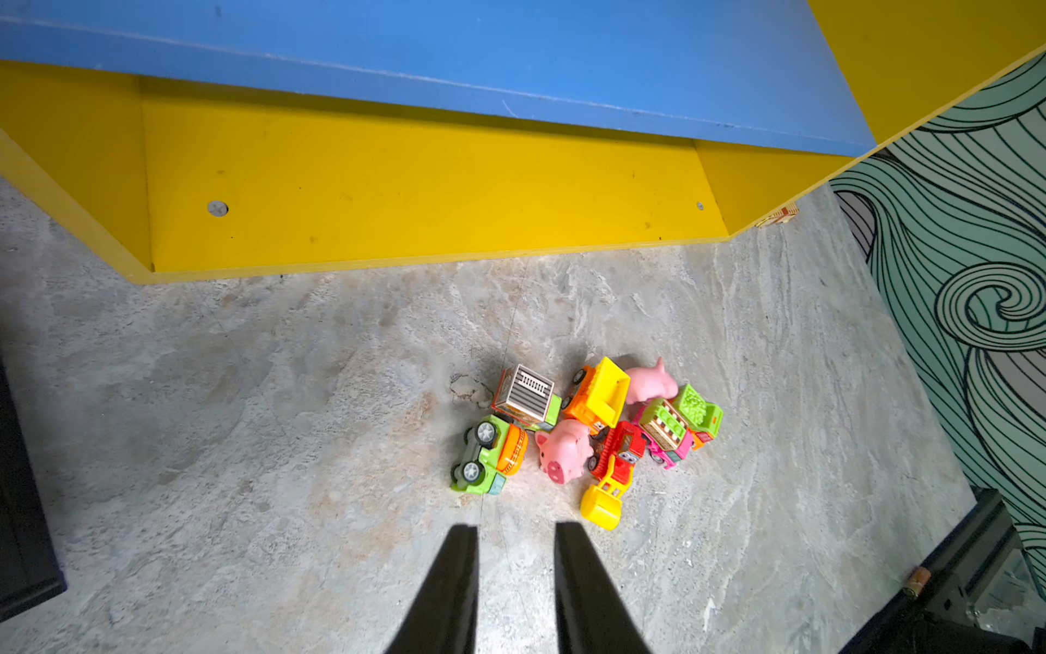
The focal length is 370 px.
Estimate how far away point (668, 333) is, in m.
0.35
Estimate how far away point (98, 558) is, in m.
0.17
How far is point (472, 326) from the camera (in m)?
0.27
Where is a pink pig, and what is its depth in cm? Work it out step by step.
Location: (564, 446)
Edges: (539, 457), (590, 445)
Apparent size = √((590 - 539)² + (457 - 445)²) = 52 px
Actual size ≈ 3.6 cm
Distance from the camera = focal length × actual size / apparent size = 370 × 3.6 / 52 = 25.6 cm
